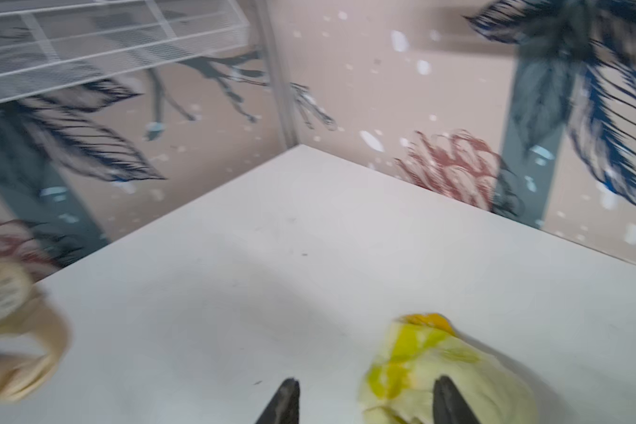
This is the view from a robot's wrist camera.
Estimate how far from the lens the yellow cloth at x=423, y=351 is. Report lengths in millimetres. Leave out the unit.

311

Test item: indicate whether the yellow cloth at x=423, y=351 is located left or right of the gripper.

right

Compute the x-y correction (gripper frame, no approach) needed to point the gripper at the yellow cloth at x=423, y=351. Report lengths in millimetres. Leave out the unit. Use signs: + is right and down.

(54, 165)

